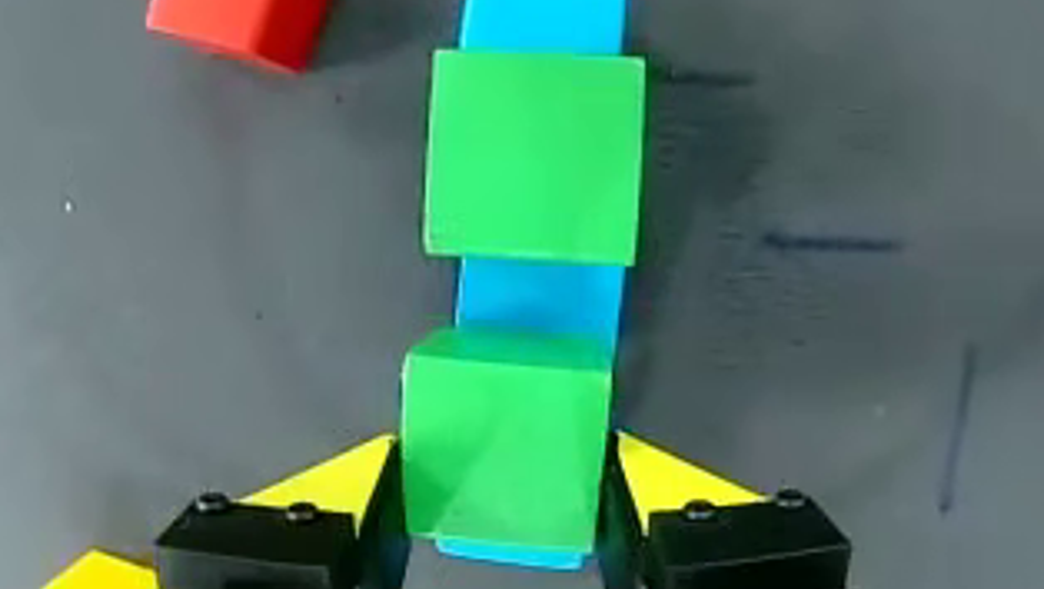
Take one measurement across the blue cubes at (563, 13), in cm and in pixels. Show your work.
True size ≈ 3.0 cm
Edge pixels: (463, 13), (626, 13)
Apparent size = 626 - 463 = 163 px
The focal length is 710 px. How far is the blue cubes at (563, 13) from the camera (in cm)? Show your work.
Depth = focal length × true size / apparent size = 710 × 3.0 / 163 = 13.1 cm
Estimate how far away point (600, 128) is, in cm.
9.8
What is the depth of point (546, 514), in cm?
9.0
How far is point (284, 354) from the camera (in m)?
0.160
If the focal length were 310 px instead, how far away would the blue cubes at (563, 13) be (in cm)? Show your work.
Depth = focal length × true size / apparent size = 310 × 3.0 / 163 = 5.7 cm
